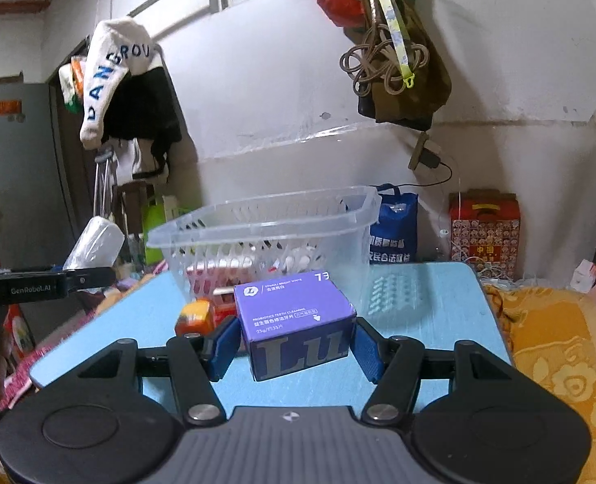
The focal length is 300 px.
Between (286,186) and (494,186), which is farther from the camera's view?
(286,186)

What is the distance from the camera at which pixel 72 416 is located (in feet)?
0.136

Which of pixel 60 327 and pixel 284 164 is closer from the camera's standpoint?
pixel 284 164

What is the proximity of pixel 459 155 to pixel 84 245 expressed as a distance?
1.035 m

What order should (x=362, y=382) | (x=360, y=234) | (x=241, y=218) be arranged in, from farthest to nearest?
(x=241, y=218)
(x=360, y=234)
(x=362, y=382)

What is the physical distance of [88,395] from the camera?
50mm

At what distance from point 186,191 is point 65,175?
5.057 feet

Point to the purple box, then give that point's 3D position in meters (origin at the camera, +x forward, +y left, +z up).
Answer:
(294, 321), at (0.116, 0.001, -0.031)

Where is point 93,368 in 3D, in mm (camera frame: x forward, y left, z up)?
(67, 58, -36)

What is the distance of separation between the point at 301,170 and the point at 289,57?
45.0 cm

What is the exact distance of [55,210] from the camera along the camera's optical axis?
1859 millimetres

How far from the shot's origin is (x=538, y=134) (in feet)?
2.437

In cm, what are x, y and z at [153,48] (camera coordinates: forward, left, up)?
(114.7, 70.1, 95.7)

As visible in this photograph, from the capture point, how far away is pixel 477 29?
2.318 ft

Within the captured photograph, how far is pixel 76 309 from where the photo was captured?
1972 mm

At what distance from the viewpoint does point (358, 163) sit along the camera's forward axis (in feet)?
3.416

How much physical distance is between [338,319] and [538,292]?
84.7cm

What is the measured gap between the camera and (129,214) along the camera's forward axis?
1.499m
